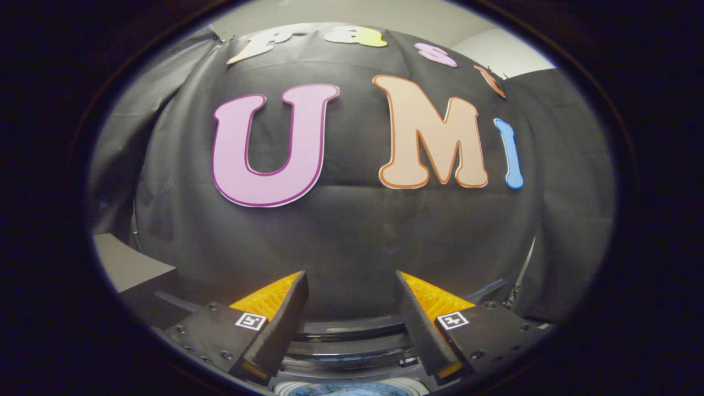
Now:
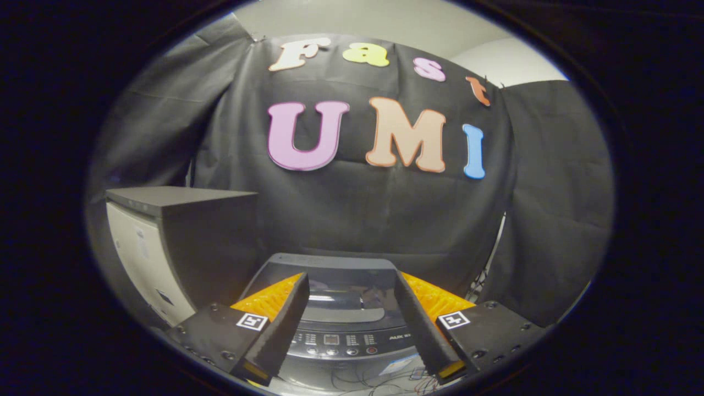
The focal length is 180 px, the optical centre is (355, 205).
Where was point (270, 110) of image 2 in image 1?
[218, 112]
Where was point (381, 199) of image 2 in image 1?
[410, 244]
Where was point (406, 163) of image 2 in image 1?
[443, 179]
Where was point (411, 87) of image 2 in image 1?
[423, 70]
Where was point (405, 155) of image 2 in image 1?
[441, 166]
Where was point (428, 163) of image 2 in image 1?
[470, 175]
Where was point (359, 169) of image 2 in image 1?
[367, 197]
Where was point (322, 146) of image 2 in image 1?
[295, 161]
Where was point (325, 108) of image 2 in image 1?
[297, 95]
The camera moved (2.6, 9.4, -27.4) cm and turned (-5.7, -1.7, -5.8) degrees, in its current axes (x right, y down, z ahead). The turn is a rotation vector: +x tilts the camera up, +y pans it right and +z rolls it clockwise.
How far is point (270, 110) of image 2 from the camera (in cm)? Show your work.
Match in image 1: (218, 112)
Lens distortion: too large to triangulate
Depth by eye ≈ 53.1 cm
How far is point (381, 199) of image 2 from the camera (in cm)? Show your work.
Match in image 1: (410, 244)
Lens distortion: too large to triangulate
Depth by eye ≈ 64.3 cm
